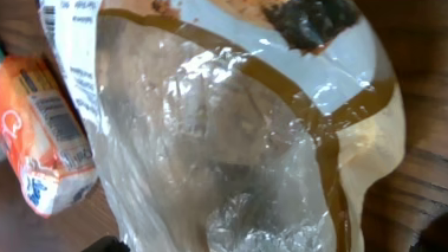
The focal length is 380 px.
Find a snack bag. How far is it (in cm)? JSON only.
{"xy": [34, 126], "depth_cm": 18.6}
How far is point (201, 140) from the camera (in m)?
0.092
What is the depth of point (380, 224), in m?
0.101
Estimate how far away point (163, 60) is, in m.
0.088
